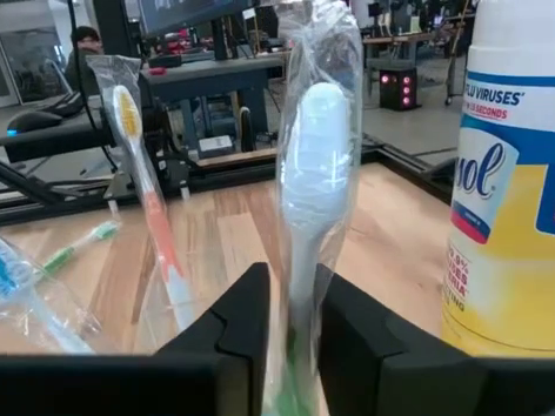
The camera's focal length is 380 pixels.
Is the wrapped white-headed toothbrush located at column 313, row 153 left or right of the gripper, and by how much? Use centimetres. Positive means right. 0.2
In the tool frame, what's the up-or-down component of the offset to the wrapped white-headed toothbrush located at column 313, row 153 from the tool axis? Use centimetres. Use signs: + is down. -4.0
Find the distance between the wrapped white-headed toothbrush located at column 313, row 153 and the camera. Use centimetres. 7.9
